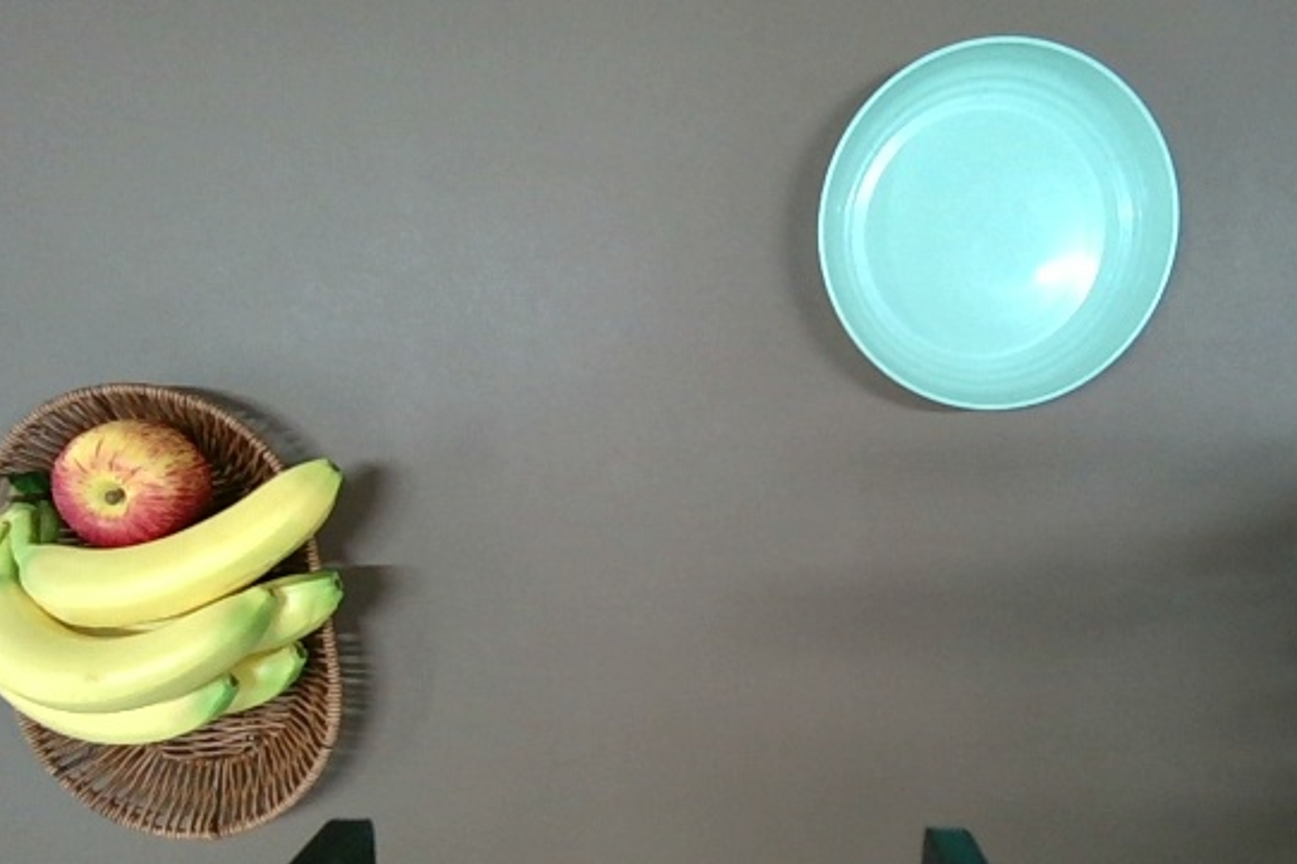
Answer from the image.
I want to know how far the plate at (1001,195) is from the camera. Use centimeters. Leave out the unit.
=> 52.4
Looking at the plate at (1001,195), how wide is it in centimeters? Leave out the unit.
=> 19.7
